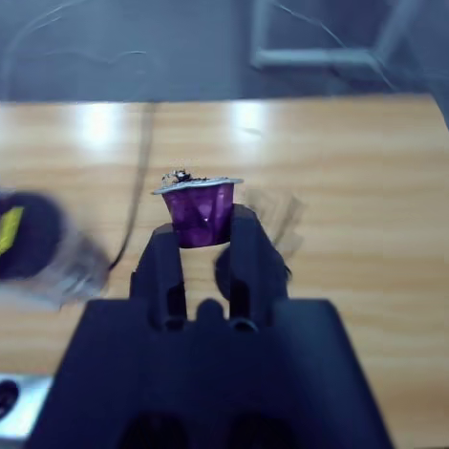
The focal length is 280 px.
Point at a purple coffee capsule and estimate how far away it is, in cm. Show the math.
Location: (201, 203)
Endpoints: (188, 247), (198, 178)
Size in pixels = √((198 - 188)² + (247 - 178)²) = 70 px
Actual size ≈ 2.8 cm
Distance = focal length × actual size / size in pixels = 280 × 2.8 / 70 = 11.2 cm
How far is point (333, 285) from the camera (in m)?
0.43
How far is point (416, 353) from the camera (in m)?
0.39
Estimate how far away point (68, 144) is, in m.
0.54
